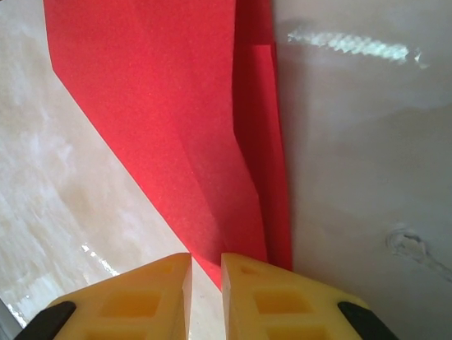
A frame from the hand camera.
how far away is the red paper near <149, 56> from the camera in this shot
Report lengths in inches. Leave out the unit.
3.7
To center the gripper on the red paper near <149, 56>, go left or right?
left
